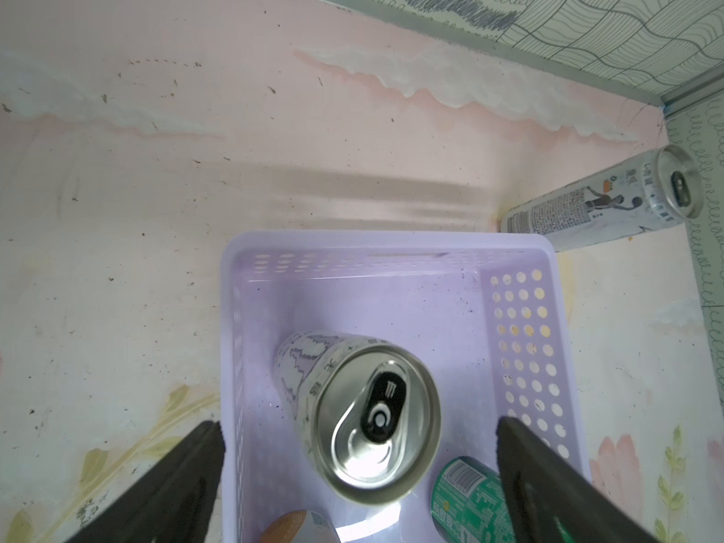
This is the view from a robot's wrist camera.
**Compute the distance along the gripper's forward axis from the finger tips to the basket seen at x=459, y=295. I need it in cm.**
20.4 cm.

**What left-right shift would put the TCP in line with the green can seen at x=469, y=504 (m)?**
0.083 m right.

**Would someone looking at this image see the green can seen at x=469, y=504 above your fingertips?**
No.

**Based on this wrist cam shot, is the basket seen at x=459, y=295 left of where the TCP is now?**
No.

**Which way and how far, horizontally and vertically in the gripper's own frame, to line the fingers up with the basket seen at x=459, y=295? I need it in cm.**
10.4 cm right; 7.9 cm down.

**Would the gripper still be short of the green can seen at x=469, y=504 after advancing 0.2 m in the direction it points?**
No.

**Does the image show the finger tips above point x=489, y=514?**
Yes.

